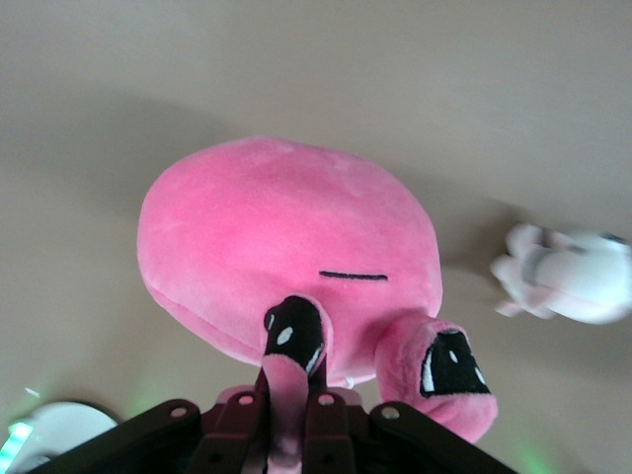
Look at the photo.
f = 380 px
which nearer the pink toy at (286, 237) or point (389, 122)	pink toy at (286, 237)
sensor-to-point (459, 355) distance (inches)	6.3
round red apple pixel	No round red apple in view
range to point (340, 396) (inches)	4.8
extra camera distance the pale plush at (567, 277) compared to point (381, 262) (inches)	10.7
